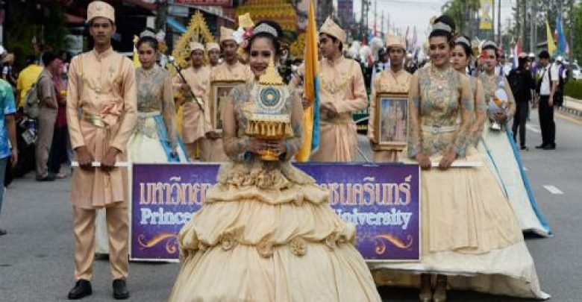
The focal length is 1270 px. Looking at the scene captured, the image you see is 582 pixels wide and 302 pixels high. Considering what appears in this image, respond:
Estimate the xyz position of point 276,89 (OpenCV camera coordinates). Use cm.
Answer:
(-8, -32, 662)

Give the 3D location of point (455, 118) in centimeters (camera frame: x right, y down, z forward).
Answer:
(115, -23, 888)

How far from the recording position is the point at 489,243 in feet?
28.2

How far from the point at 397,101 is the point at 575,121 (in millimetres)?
24082

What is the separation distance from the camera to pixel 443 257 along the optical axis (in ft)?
28.2

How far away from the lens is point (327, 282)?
249 inches

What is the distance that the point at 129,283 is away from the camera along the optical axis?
9484mm

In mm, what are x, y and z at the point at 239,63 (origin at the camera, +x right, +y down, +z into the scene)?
(-535, -914, 13305)

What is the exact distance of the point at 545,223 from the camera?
1245 cm

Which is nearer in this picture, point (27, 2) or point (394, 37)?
point (394, 37)

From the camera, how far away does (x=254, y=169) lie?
666 centimetres

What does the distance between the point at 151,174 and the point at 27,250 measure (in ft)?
8.55

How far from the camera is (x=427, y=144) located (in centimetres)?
884

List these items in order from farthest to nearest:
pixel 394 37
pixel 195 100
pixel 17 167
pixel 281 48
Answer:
pixel 17 167, pixel 195 100, pixel 394 37, pixel 281 48

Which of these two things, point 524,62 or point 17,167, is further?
point 524,62

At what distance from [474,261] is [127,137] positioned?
2.50m

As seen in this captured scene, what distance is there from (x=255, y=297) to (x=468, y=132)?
10.0 ft

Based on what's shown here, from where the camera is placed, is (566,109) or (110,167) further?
(566,109)

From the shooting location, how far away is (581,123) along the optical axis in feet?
111

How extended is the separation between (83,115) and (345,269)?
116 inches

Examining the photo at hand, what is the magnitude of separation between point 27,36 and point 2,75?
7.12 m

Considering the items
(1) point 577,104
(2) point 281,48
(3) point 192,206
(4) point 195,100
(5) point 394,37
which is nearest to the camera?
(2) point 281,48

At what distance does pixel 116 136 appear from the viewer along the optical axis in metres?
8.62
